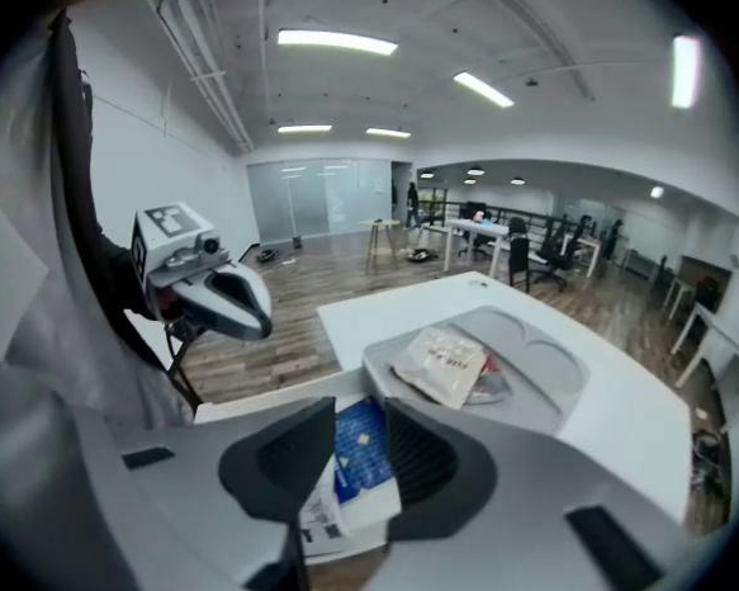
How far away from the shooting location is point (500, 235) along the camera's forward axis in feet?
5.926

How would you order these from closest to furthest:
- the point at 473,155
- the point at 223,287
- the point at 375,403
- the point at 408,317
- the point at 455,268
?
1. the point at 223,287
2. the point at 375,403
3. the point at 408,317
4. the point at 455,268
5. the point at 473,155

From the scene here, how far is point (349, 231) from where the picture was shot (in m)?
5.722

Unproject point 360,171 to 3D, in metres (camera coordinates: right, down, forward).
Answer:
(-0.236, -3.627, 5.105)

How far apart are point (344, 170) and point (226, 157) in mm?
3084

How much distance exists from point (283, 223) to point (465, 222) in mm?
4759

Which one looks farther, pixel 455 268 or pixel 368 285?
pixel 455 268

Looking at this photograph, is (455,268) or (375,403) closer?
(375,403)

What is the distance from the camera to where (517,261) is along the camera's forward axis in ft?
5.823

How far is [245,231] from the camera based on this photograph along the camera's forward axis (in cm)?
431.8

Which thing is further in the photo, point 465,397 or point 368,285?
point 368,285

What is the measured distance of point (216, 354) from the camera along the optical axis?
4.278 feet

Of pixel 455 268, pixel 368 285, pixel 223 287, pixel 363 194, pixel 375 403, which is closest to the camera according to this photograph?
pixel 223 287

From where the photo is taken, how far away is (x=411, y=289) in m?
0.562

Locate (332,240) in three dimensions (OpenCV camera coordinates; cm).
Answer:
(-95.6, -145.2, 488.6)

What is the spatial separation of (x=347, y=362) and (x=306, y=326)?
147.0 centimetres

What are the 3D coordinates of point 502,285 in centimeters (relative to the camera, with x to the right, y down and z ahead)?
(44.2, -3.5, 57.0)

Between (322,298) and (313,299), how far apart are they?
102mm

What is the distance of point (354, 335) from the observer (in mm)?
380

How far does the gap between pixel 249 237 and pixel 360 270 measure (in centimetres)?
376.8

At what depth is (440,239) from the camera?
4.728 m

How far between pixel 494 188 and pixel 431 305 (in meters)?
5.789

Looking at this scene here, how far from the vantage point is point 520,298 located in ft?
1.615
